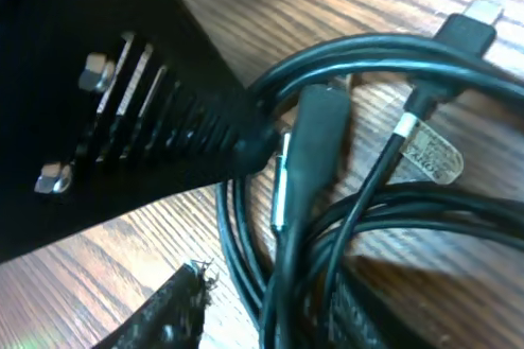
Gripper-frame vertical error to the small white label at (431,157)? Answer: up: 1.3 in
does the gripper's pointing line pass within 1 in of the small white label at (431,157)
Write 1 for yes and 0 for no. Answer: 0
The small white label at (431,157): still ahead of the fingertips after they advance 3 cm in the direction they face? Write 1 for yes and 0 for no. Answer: 0
